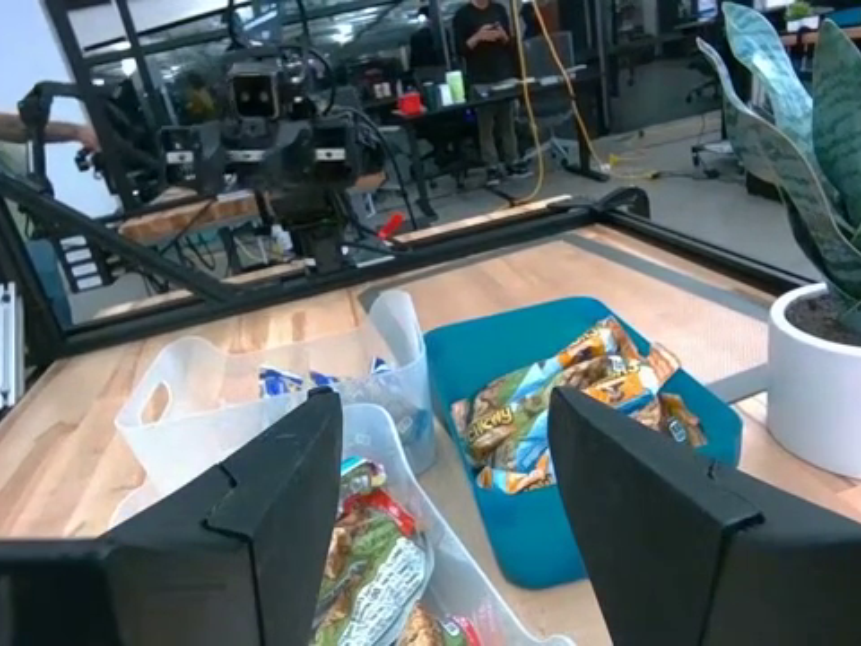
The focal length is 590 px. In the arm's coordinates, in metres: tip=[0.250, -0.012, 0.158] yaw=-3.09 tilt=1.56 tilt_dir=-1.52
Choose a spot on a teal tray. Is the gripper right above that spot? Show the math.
Teal tray: at (526, 537)
Going straight down, the gripper lands: below the picture
Gap right in the picture ~ 0.014 m
Gap up in the picture ~ 0.114 m
Picture right, in the arm's axes = (cos(yaw), sin(yaw)) = (cos(-3.09), sin(-3.09)) = (-0.999, -0.052)
Picture up, in the arm's axes = (-sin(yaw), cos(yaw)) = (0.052, -0.999)
Move = gap right * picture right + gap up * picture up = 0.014 * (-0.999, -0.052) + 0.114 * (0.052, -0.999) = (-0.008, -0.115) m
Target = tip + move = (0.250, -0.012) + (-0.008, -0.115) = (0.242, -0.127) m
Distance to move = sqrt((-0.008)**2 + (-0.115)**2) = 0.115 m
Lined up (within 0.02 m)? 0.115 >= 0.02, so no
